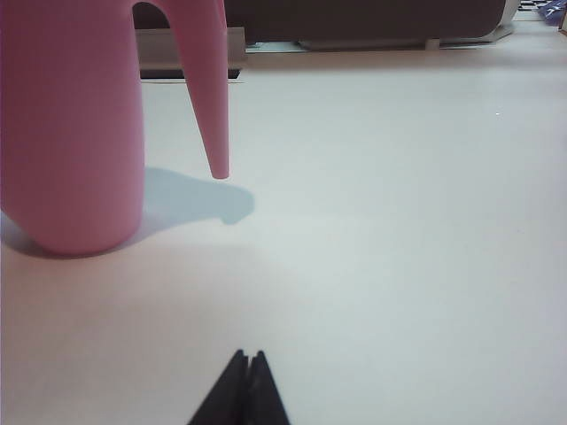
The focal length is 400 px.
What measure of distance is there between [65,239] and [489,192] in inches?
13.90

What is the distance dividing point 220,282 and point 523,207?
25.9 cm

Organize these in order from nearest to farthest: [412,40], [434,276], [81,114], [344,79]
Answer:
1. [81,114]
2. [434,276]
3. [344,79]
4. [412,40]

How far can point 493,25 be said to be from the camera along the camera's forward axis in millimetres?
684

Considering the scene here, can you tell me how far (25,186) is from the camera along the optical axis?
0.847 feet

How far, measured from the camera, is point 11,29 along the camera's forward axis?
0.20 meters

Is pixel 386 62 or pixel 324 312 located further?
pixel 386 62

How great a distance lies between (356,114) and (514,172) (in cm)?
20.0

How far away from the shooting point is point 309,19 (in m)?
0.70

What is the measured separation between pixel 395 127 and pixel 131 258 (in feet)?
1.07

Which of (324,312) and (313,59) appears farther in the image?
(313,59)

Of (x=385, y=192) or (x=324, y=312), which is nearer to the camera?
(x=324, y=312)

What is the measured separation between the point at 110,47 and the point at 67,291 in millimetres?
169

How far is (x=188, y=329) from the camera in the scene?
256 mm

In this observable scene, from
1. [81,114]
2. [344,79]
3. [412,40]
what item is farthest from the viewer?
[412,40]

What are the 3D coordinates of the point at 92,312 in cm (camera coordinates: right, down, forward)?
(-13.1, 6.8, 27.0)

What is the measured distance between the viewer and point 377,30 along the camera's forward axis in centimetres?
70.1

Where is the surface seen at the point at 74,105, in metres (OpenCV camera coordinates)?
(-0.125, -0.061, 0.236)

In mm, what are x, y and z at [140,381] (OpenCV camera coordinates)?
(-84, 96, 229)

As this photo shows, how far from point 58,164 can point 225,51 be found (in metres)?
0.13

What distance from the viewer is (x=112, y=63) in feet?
0.78

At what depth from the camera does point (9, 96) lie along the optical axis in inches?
8.67

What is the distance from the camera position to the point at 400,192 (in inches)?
14.53
